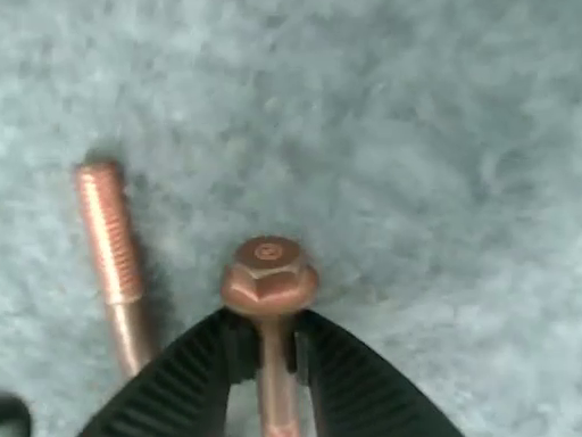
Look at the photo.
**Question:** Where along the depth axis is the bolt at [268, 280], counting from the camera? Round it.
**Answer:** Roughly 0.10 meters

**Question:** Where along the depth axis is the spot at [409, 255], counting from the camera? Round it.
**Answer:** Roughly 0.12 meters

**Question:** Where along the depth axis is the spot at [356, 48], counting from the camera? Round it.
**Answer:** Roughly 0.10 meters

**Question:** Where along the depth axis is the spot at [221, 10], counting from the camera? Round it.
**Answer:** Roughly 0.10 meters

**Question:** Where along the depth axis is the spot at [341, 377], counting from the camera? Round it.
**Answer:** Roughly 0.10 meters

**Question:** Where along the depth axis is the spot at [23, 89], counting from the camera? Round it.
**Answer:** Roughly 0.11 meters

